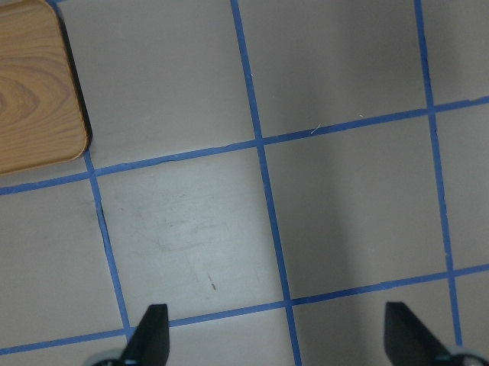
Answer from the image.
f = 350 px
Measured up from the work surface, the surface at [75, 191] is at 0.0 inches.
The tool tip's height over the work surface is 13.5 inches.
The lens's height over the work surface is 19.5 inches.
